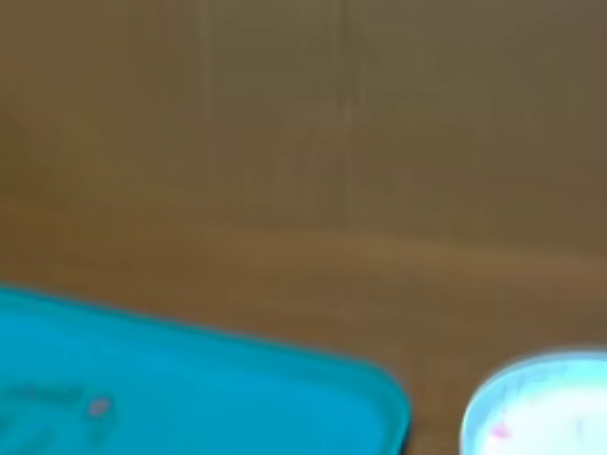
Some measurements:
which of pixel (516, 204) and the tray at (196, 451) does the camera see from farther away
pixel (516, 204)
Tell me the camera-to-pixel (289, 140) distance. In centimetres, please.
66.5
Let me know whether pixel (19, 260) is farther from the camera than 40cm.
yes
